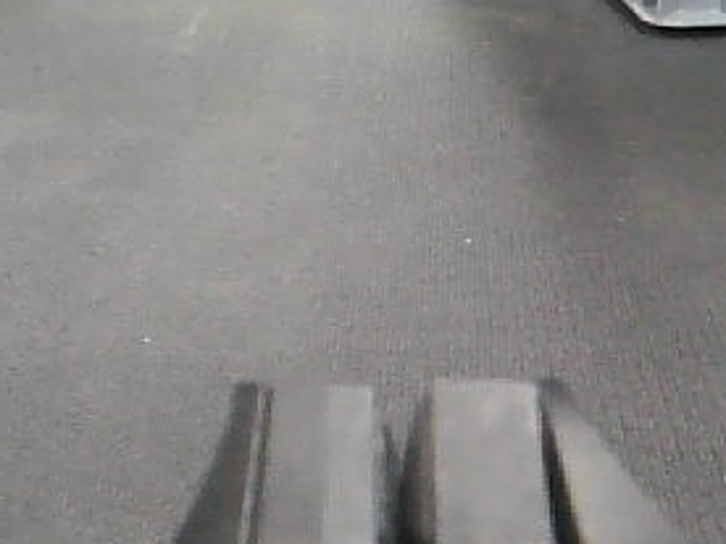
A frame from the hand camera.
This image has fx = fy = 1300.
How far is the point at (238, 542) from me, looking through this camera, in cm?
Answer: 9.3 cm, roughly.
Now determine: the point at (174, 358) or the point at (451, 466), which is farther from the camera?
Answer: The point at (174, 358) is deeper.
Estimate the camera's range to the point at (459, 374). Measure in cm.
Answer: 43.9 cm or so.
